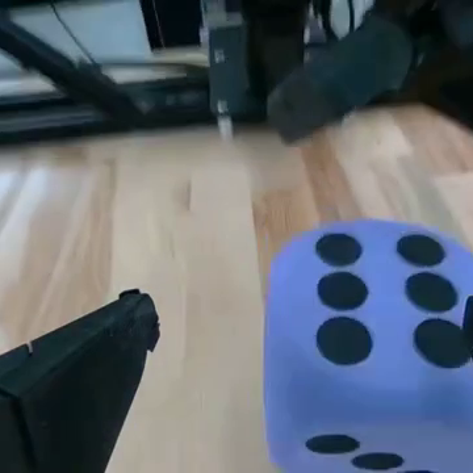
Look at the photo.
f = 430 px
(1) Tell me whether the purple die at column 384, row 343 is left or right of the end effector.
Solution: right
